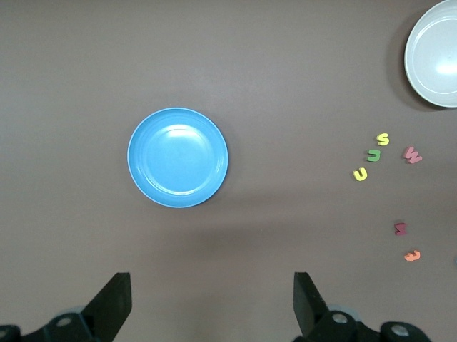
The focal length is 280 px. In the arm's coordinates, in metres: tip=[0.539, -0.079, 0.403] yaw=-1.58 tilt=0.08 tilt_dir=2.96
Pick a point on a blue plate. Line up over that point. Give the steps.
Blue plate: pixel (176, 153)
Spot straight below the gripper: (228, 171)
Offset right in the image ≈ -0.103 m
Offset up in the image ≈ 0.039 m
Image right, in the arm's axes = (cos(yaw), sin(yaw)) = (cos(-1.58), sin(-1.58)) = (-0.009, -1.000)
Image up, in the arm's axes = (-sin(yaw), cos(yaw)) = (1.000, -0.009)
Move = offset right * image right + offset up * image up = -0.103 * (-0.009, -1.000) + 0.039 * (1.000, -0.009) = (0.040, 0.103) m
Target = tip + move = (0.539, -0.079) + (0.040, 0.103) = (0.579, 0.024) m
Distance to move = sqrt(0.040^2 + 0.103^2) = 0.110 m
Lined up before moving (within 0.02 m)? 0.110 >= 0.02, so no
